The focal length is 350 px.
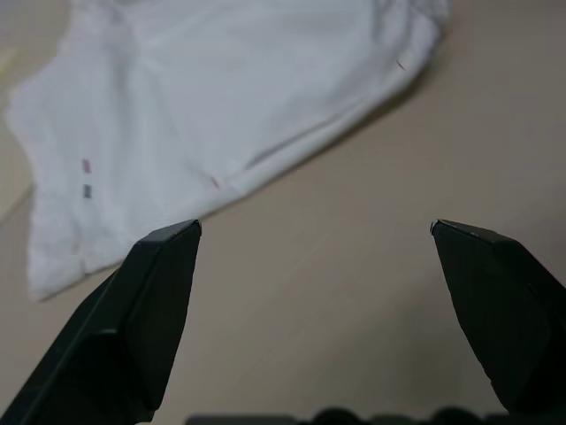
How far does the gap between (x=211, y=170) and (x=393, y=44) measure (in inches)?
5.67

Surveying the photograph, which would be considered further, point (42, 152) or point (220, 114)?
point (42, 152)

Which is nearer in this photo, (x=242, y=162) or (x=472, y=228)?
(x=472, y=228)

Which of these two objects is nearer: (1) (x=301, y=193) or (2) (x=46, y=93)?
(1) (x=301, y=193)

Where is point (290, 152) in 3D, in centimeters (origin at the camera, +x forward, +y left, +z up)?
(21.3, -0.6, 3.8)

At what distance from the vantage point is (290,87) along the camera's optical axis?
233mm

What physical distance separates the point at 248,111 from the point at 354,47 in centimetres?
8.4

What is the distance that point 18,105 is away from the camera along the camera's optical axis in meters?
0.38

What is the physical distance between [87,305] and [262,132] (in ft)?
0.58

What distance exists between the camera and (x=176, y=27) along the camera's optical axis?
329 mm

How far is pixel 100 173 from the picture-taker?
27.5 cm

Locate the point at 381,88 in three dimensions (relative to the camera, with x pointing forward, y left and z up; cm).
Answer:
(21.3, -6.2, 7.9)

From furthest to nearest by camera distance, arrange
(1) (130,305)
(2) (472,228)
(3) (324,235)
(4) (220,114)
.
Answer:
(4) (220,114), (3) (324,235), (2) (472,228), (1) (130,305)

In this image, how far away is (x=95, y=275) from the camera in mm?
235

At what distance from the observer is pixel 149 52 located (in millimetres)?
320

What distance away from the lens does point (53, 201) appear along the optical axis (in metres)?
0.28

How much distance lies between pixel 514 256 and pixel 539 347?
0.02 m

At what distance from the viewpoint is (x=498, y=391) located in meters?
0.07

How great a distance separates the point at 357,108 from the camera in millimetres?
212

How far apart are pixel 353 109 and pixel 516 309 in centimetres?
16.9

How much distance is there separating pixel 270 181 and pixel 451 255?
0.444ft

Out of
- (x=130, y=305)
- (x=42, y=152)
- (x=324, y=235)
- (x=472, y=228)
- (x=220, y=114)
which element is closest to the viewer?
(x=130, y=305)

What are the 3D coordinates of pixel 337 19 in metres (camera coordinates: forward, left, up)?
(0.240, -0.039, 0.138)
